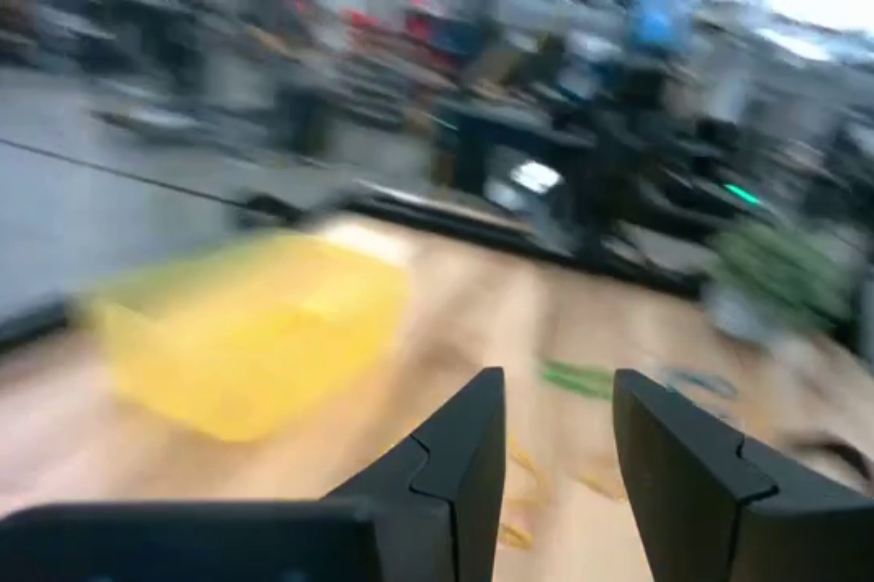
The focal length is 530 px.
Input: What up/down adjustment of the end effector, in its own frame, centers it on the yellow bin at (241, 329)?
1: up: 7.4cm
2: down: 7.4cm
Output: 2
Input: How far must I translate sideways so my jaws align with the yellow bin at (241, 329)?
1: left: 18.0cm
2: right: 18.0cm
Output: 1
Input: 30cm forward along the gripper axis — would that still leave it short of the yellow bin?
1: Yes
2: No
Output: 2
